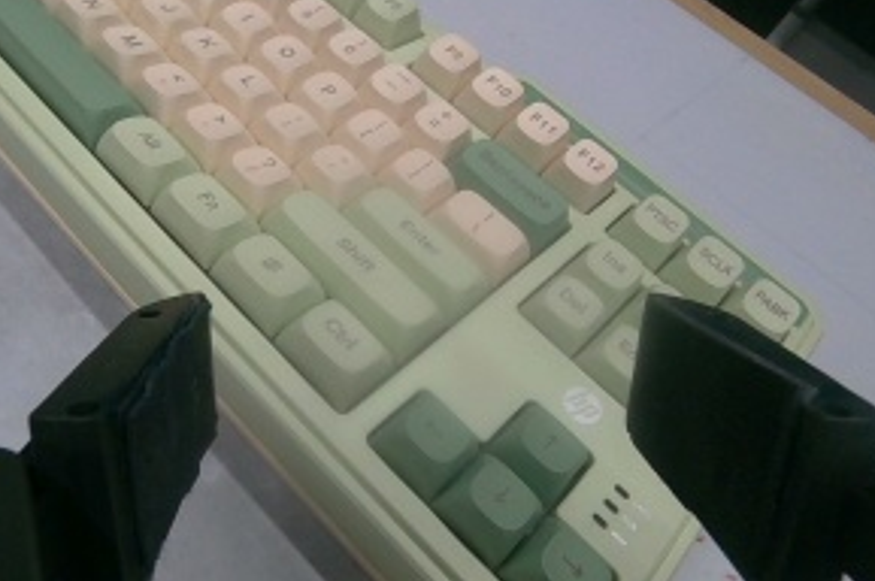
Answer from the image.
> How wide is the Ctrl key seen at (331,343) from the gripper's point of view?
[a] 226 mm
[b] 48 mm
[c] 22 mm
[d] 104 mm
c
> How far away does the keyboard seen at (280,149) sit from the point where this was shot?
[a] 88 mm
[b] 362 mm
[c] 178 mm
[d] 43 mm
c
> Give me the range from the camera to the Ctrl key seen at (331,343).
[a] 283 mm
[b] 145 mm
b
> Find the depth of the green space bar seen at (68,77).
[a] 62 mm
[b] 102 mm
[c] 170 mm
c
